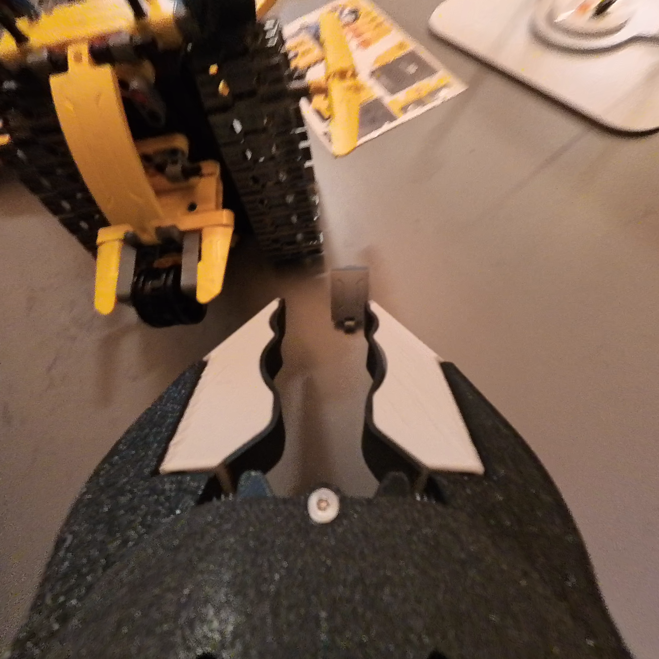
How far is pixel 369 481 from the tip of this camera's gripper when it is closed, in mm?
103

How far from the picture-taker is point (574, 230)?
0.187 m

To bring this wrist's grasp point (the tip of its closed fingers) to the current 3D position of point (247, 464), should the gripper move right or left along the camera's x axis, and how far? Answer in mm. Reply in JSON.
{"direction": "left", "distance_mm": 19}

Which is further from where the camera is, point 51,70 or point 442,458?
point 51,70

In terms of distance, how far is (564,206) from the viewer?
0.193 metres

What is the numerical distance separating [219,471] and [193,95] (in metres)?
0.156

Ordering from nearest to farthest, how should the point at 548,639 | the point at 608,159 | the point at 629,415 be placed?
the point at 548,639
the point at 629,415
the point at 608,159

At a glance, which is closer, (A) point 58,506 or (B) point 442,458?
(B) point 442,458

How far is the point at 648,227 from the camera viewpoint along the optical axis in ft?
0.593

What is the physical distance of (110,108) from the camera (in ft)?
0.335

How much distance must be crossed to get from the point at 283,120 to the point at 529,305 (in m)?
0.176

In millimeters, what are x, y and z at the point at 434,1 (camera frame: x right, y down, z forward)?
(106, -331, 279)

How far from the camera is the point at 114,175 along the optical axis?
0.364 ft

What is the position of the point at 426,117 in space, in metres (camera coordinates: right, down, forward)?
(0.082, -0.179, 0.234)

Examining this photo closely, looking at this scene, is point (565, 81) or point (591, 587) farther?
point (565, 81)

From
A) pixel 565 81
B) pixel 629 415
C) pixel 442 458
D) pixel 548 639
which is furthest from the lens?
pixel 565 81

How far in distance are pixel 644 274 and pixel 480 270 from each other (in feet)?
0.314

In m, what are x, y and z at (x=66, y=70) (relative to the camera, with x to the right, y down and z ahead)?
(-0.099, -0.098, 0.105)

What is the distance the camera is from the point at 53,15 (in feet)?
0.360

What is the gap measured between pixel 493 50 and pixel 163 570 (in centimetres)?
38.5

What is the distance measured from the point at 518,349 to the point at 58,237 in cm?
37.4

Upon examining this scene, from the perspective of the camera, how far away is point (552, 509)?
5.5 centimetres

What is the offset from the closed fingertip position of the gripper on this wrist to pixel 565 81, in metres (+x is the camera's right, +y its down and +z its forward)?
(0.189, -0.185, 0.069)

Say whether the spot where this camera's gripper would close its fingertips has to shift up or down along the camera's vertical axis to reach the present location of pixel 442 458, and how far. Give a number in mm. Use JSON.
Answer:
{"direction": "down", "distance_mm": 44}

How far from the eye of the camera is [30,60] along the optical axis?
10.2 centimetres

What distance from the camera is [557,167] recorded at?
8.00 inches

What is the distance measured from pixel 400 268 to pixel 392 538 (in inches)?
6.75
